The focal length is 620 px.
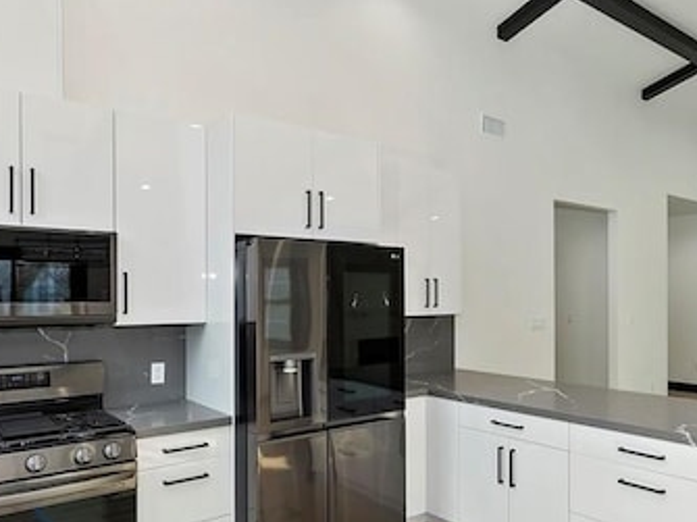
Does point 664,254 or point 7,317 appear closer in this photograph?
point 7,317

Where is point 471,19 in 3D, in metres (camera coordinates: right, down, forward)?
(1.02, -1.96, 5.07)

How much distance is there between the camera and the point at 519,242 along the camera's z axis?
5.34 meters

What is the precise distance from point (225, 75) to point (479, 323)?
8.85 ft

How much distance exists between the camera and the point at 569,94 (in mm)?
5892

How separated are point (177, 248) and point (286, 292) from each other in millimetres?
590

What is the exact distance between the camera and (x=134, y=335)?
11.0 feet

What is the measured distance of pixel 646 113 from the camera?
22.3ft

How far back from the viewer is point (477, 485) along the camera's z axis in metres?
3.43

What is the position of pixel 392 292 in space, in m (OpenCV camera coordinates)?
(0.26, 0.18, 3.48)

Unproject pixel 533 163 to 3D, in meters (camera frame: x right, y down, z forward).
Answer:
(1.69, -0.88, 5.53)

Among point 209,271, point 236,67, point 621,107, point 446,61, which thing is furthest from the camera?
point 621,107

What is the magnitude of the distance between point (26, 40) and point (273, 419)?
2064 mm

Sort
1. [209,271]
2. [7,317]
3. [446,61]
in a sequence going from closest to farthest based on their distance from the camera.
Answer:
1. [7,317]
2. [209,271]
3. [446,61]

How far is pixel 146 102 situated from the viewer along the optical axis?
3485mm

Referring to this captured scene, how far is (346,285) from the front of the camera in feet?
10.7

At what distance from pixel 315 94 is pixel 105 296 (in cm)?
198

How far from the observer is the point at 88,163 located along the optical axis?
2920mm

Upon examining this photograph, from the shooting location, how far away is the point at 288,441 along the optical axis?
117 inches

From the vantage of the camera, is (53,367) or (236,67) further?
(236,67)

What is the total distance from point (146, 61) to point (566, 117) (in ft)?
13.0

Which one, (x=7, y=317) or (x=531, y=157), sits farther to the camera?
(x=531, y=157)

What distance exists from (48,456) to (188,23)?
2414 mm
